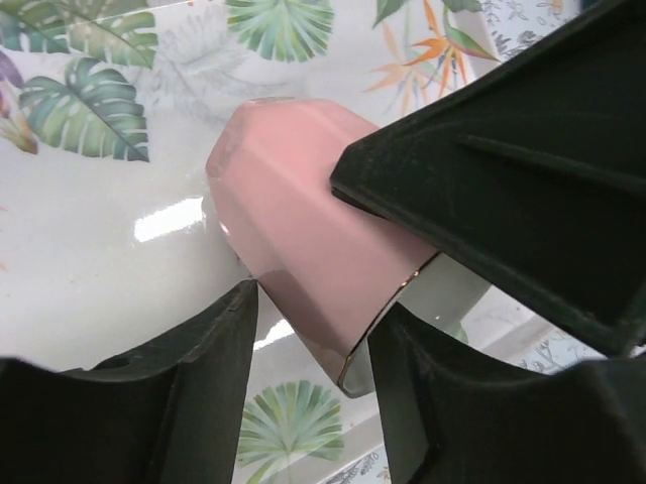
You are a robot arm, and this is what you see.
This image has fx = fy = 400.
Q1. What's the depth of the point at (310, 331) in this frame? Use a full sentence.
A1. The scene depth at the point at (310, 331) is 12.4 cm.

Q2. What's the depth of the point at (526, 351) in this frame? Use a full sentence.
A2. The scene depth at the point at (526, 351) is 30.0 cm.

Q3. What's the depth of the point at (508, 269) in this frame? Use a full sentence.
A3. The scene depth at the point at (508, 269) is 7.4 cm.

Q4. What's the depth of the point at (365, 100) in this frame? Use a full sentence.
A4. The scene depth at the point at (365, 100) is 26.6 cm.

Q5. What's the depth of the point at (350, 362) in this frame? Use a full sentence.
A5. The scene depth at the point at (350, 362) is 11.4 cm.

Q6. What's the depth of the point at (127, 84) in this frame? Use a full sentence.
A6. The scene depth at the point at (127, 84) is 22.1 cm.

